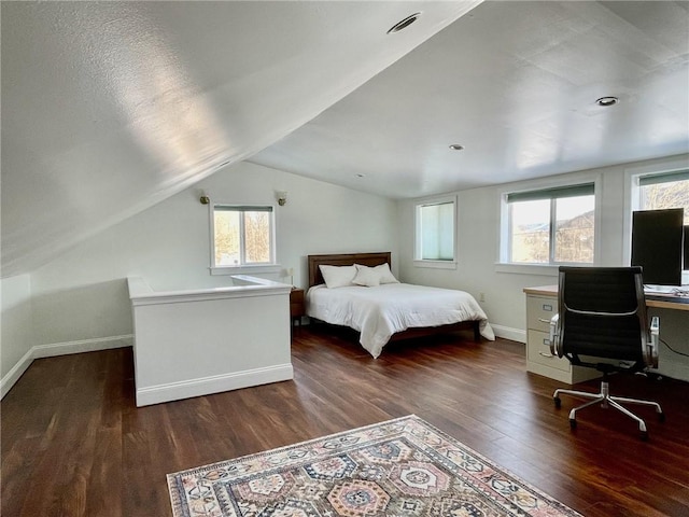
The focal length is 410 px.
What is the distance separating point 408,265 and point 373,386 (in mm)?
3534

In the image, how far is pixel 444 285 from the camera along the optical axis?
6133 millimetres

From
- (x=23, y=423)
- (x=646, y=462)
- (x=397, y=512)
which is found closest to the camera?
(x=397, y=512)

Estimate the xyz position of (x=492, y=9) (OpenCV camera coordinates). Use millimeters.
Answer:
(684, -1152, 1898)

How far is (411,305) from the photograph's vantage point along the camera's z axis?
471cm

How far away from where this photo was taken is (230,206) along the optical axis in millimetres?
5734

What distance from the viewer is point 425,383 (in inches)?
141

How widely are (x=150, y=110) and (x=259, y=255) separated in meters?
5.12

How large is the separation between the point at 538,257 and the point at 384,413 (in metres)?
3.05

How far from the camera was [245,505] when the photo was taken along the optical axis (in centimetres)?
192

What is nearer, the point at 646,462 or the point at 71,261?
the point at 646,462

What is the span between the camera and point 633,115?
9.26 feet

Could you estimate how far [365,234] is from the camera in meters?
6.76

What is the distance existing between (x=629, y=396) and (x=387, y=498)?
7.79ft

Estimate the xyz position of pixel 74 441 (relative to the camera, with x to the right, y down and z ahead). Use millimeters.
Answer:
(-1699, 1150, 2588)

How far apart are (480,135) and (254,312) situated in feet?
8.17

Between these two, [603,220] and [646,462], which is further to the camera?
[603,220]

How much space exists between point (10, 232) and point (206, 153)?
1.01 metres

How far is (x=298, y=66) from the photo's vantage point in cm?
131

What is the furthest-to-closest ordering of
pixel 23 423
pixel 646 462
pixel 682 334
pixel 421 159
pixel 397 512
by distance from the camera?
pixel 421 159 → pixel 682 334 → pixel 23 423 → pixel 646 462 → pixel 397 512

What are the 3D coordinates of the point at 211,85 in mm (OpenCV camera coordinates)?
(-328, -426, 1014)

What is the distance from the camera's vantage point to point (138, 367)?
313 cm

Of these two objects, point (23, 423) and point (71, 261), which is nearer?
point (23, 423)
